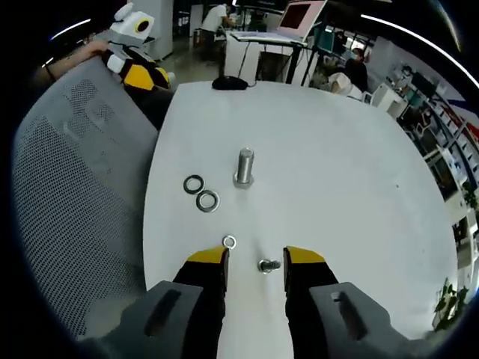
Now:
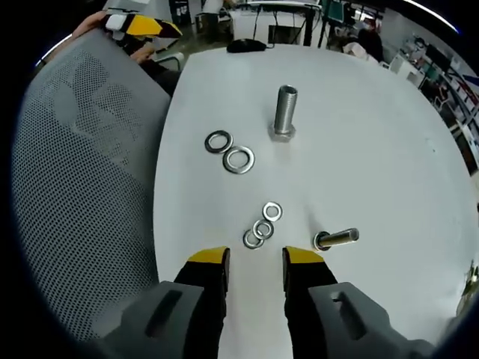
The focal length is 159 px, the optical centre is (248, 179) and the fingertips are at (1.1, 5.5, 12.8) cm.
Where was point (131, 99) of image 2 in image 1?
[124, 131]
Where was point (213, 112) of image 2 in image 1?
[194, 153]
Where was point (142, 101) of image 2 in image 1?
[133, 134]
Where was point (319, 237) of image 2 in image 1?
[262, 263]
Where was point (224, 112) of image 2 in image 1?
[201, 156]
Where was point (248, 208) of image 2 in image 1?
[212, 238]
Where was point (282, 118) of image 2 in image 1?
[243, 172]
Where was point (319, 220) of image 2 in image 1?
[265, 250]
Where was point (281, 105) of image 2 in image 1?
[242, 163]
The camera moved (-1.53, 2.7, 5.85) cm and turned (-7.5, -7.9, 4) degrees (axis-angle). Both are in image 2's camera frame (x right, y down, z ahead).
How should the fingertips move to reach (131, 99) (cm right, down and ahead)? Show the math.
In image 1: (124, 131)
Lens distortion: too large to triangulate
Estimated depth ~ 16.8 cm
Right of the camera ~ -17.8 cm
Down from the camera ~ -12.2 cm
From the fingertips = (right, down, depth) - fingertips = (-17.8, -12.2, 16.8) - (1.1, 5.5, 12.8) = (-18.9, -17.7, 4.0) cm
If I closed now, would that point be between the fingertips? no
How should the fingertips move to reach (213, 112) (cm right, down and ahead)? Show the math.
In image 1: (194, 153)
Lens distortion: too large to triangulate
Estimated depth ~ 21.9 cm
Right of the camera ~ -5.3 cm
Down from the camera ~ -10.0 cm
From the fingertips = (right, down, depth) - fingertips = (-5.3, -10.0, 21.9) - (1.1, 5.5, 12.8) = (-6.4, -15.5, 9.1) cm
If I closed now, would that point be between the fingertips? no
